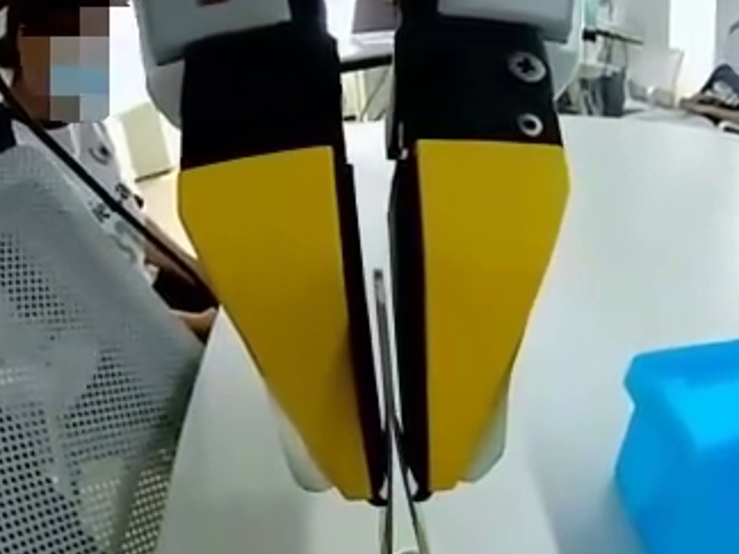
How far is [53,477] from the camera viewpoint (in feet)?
0.500

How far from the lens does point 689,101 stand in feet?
6.297

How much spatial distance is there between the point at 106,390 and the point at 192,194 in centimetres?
18.4

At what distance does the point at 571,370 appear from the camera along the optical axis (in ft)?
0.685

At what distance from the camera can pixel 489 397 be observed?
5.9 cm

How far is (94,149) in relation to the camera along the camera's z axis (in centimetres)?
77.3

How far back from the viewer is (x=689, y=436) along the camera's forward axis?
0.104 m

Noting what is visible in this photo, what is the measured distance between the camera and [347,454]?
0.058 m

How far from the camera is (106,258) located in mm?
229

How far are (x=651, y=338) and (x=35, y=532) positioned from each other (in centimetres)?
29.9

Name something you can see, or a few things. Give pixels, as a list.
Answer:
- thin tweezers (384, 354)

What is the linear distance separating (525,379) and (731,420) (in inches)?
3.74

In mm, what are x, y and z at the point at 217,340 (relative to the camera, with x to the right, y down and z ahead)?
(-87, 34, 266)

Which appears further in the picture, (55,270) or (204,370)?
(204,370)

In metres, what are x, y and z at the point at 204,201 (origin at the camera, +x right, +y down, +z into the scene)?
(-0.020, -0.010, 0.058)

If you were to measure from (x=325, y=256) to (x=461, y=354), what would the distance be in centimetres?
2.1

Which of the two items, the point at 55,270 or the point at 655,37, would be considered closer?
the point at 55,270

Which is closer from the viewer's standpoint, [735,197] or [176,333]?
[176,333]
